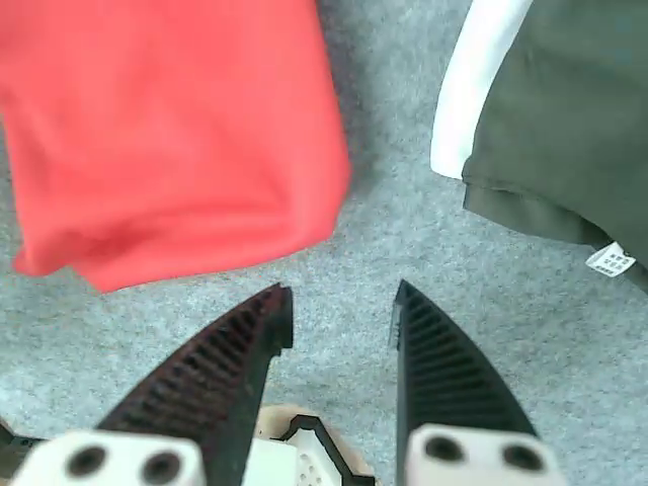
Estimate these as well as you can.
point (531, 211) depth (from camera): 16.3 centimeters.
farther of point (426, 329) and point (582, 272): Point (582, 272).
lens-to-point (417, 341) distance: 10.7 centimeters.
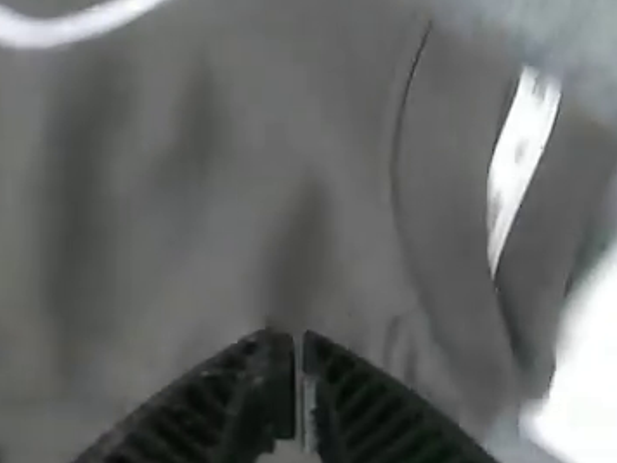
point (345, 4) depth (from camera): 18.4 centimeters.
lens-to-point (583, 427) distance: 19.6 centimeters.
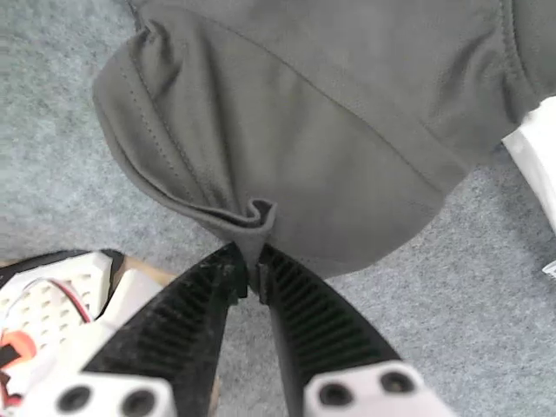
point (223, 159) depth (from camera): 17.8 centimeters.
lens-to-point (232, 158) distance: 18.3 centimeters.
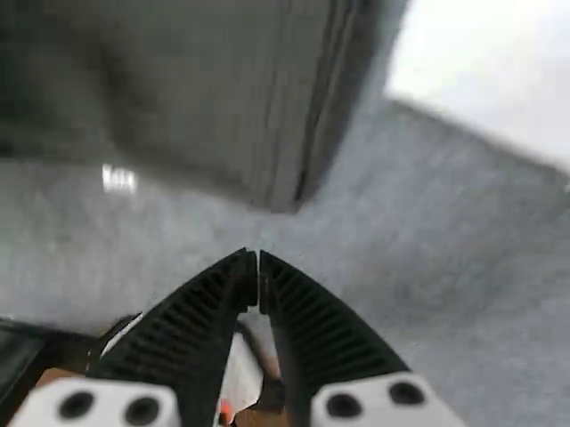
point (451, 213) depth (from camera): 20.2 centimeters.
lens-to-point (480, 399) distance: 27.5 centimeters.
